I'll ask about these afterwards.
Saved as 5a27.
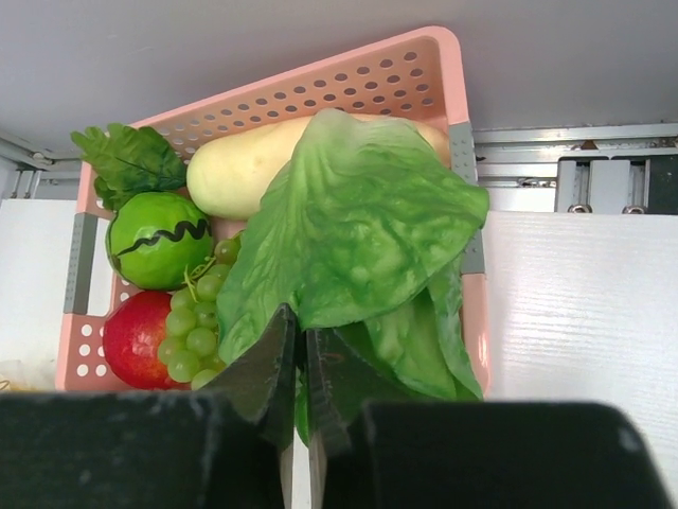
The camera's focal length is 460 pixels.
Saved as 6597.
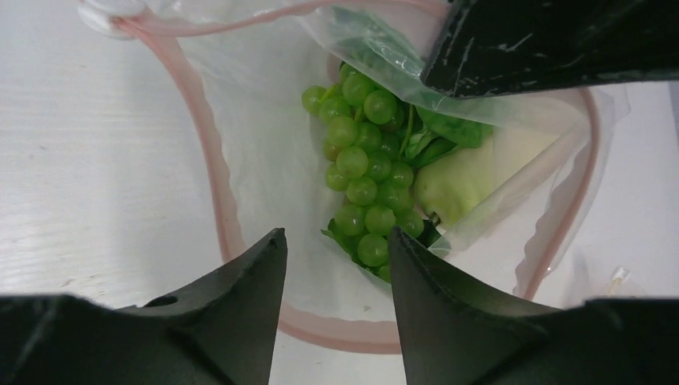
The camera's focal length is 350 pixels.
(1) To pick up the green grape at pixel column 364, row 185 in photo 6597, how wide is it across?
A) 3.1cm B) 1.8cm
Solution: B
